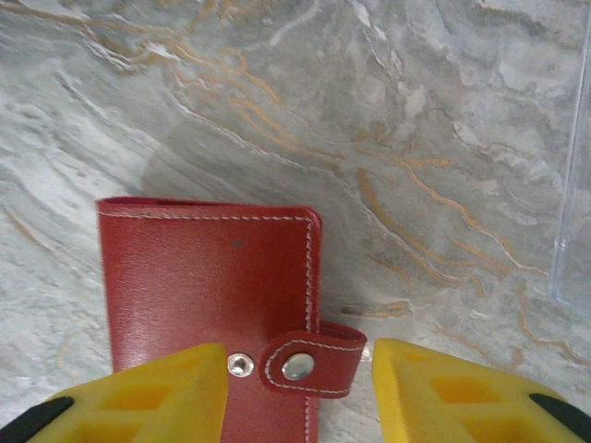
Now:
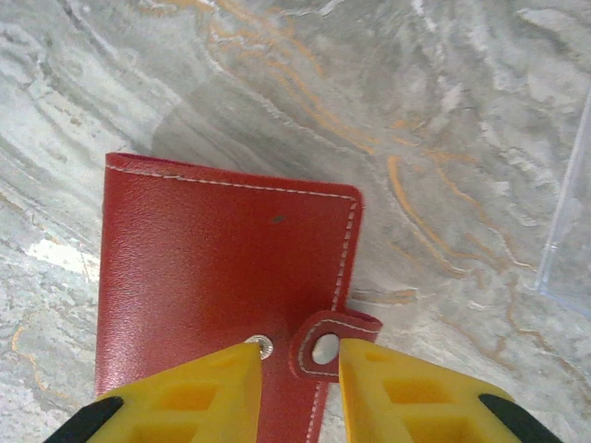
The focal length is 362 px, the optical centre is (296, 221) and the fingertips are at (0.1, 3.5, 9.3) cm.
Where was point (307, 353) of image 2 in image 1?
[278, 370]
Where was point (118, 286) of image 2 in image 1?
[117, 313]
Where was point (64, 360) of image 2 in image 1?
[97, 376]
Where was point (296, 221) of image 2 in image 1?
[257, 244]
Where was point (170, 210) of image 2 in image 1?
[147, 245]
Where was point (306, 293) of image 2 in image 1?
[277, 313]
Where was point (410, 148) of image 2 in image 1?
[378, 158]
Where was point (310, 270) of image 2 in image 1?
[279, 290]
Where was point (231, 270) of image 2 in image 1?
[207, 295]
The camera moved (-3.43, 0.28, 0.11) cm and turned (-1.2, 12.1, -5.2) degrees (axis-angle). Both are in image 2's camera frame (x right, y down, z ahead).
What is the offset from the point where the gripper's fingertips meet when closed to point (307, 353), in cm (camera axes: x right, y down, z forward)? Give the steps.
Match in image 1: (278, 370)
Lens distortion: small
With the camera's turn undone = (278, 370) rotated by (1.2, -12.1, 5.2) degrees = (186, 361)
Parallax in x = 186 - 307 = -121 px
Pixels from centre = 186 - 296 = -110 px
Depth = (focal length × move right - pixels from centre × move ahead) / parallax = (362 × (-3.43) - (-110) × 0.11) / (-121) = (-1241.66 - (-12.1)) / (-121) = -1229.56 / (-121) = 10.2 cm
Right of the camera = (x - centre x) × depth / focal length = (307 - 296) × 10.2 / 362 = 0.3 cm
Down from the camera = (y - centre y) × depth / focal length = (353 - 221) × 10.2 / 362 = 3.7 cm
From the fingertips = (right, down, depth) - fingertips = (0.3, 3.7, 10.2) - (0.1, 3.5, 9.3) = (0.2, 0.2, 0.9) cm
Would closing now pinch that exact spot? maybe
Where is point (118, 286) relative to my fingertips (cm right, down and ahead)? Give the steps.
Match in image 1: (117, 313)
Lens distortion: small
With the camera's turn undone = (117, 313) rotated by (1.2, -12.1, 5.2) degrees = (1, 295)
Parallax in x = 1 - 118 = -117 px
Pixels from centre = 1 - 296 = -295 px
Depth = (focal length × move right - pixels from centre × move ahead) / parallax = (362 × (-3.43) - (-295) × 0.11) / (-117) = (-1241.66 - (-32.45)) / (-117) = -1209.21 / (-117) = 10.3 cm
Right of the camera = (x - centre x) × depth / focal length = (118 - 296) × 10.3 / 362 = -5.1 cm
Down from the camera = (y - centre y) × depth / focal length = (286 - 221) × 10.3 / 362 = 1.8 cm
From the fingertips = (right, down, depth) - fingertips = (-5.1, 1.8, 10.3) - (0.1, 3.5, 9.3) = (-5.2, -1.7, 1.0) cm
Would closing now pinch that exact spot? no
